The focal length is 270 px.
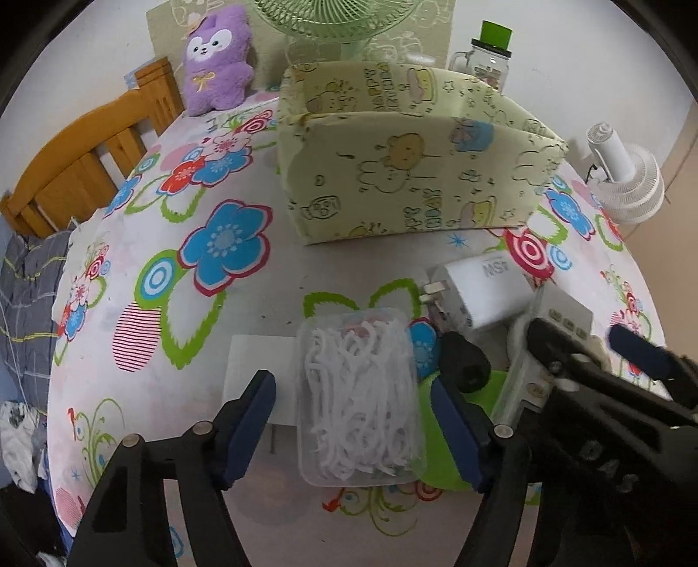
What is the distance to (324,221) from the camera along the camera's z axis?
0.163m

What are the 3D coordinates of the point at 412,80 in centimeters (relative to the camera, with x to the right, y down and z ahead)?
(6.0, -22.1, 18.9)

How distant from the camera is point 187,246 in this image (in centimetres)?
19.0

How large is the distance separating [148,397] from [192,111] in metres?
0.473

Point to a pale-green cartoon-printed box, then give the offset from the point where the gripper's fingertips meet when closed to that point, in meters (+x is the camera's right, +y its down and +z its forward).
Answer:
(406, 183), offset (0.032, -0.105, 0.012)

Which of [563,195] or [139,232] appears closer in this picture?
[139,232]

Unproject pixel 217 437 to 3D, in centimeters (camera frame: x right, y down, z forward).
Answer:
(-4.1, 4.0, 6.7)

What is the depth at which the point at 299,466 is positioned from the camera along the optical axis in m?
0.121

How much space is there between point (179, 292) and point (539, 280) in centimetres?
28.4

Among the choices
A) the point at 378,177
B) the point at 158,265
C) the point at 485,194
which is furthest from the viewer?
the point at 158,265

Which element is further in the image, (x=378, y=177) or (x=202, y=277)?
(x=202, y=277)

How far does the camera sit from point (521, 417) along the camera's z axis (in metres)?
0.105

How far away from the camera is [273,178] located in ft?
0.744

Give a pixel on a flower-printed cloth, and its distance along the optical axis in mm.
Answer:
(244,314), 164 mm

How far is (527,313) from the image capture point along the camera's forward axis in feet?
0.480

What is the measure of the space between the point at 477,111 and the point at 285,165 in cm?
21.5

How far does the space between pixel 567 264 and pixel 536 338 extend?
141 mm

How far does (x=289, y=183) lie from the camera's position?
132 mm

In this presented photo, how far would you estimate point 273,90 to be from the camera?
362mm
